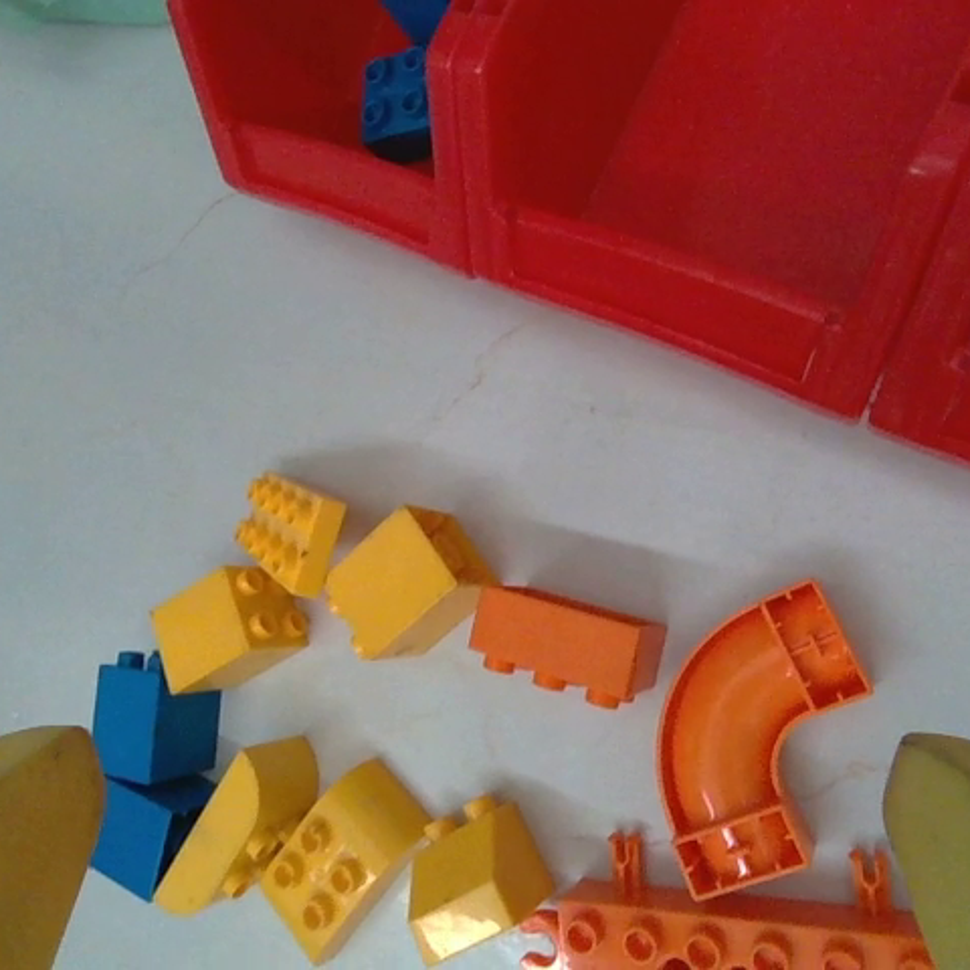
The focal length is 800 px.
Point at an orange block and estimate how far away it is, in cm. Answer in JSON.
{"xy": [570, 641], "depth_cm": 21.4}
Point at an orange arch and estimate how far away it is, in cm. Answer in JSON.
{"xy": [781, 665], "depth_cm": 20.8}
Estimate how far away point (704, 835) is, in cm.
20.5
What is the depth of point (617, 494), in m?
0.246
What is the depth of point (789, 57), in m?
0.238
